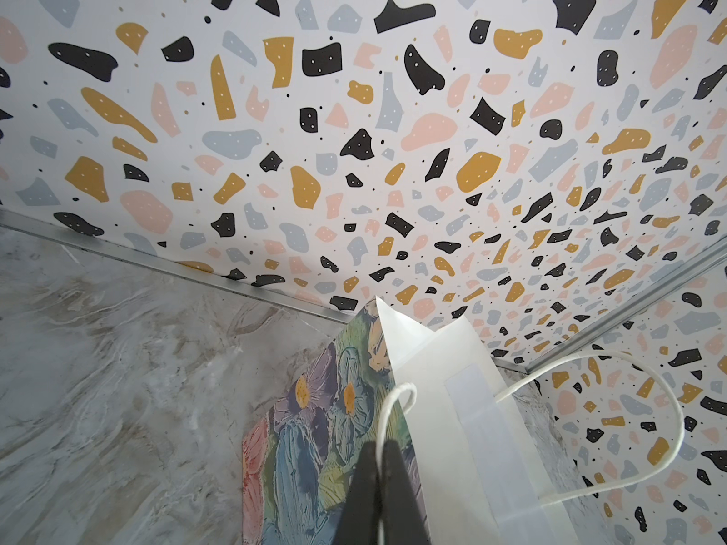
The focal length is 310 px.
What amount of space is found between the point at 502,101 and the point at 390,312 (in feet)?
1.050

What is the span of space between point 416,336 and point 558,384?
82.0 centimetres

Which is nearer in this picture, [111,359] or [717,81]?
[111,359]

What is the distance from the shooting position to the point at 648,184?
523 millimetres

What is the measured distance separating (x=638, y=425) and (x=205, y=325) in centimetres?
94.9

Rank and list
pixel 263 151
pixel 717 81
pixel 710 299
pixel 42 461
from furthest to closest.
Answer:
pixel 710 299
pixel 717 81
pixel 263 151
pixel 42 461

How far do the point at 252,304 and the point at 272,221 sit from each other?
0.128 meters

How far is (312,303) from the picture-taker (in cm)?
58.2

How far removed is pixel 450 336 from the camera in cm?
26.7

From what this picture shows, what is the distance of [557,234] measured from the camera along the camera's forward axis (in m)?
0.569

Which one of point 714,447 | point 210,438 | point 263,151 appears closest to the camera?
point 210,438

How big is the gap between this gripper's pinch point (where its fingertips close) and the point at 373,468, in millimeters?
15

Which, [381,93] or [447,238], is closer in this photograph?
[381,93]

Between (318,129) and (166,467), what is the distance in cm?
38.4

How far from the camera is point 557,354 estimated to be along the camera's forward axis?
85.6 centimetres

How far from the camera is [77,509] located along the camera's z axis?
26.0 cm

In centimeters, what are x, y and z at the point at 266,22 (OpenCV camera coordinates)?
(-9.3, -22.6, 31.2)

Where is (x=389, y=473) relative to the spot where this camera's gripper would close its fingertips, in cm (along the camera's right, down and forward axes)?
(0.3, -0.7, -1.5)

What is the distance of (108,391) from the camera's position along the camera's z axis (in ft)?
1.063

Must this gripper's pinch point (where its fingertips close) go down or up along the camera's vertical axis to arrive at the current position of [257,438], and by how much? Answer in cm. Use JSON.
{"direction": "down", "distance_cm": 11.8}

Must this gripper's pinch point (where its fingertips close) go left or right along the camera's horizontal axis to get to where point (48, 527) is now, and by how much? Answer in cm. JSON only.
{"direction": "left", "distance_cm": 25.6}

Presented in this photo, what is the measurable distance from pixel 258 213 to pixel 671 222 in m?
0.789

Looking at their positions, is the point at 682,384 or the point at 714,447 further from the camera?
the point at 682,384

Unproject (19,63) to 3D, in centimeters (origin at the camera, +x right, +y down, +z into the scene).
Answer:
(-31.8, -18.1, 30.8)

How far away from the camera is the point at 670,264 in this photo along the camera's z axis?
0.686 m

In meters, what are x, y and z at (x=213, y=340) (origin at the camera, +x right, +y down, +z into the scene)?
(-0.201, 0.088, 0.418)

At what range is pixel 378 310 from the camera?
0.239 m
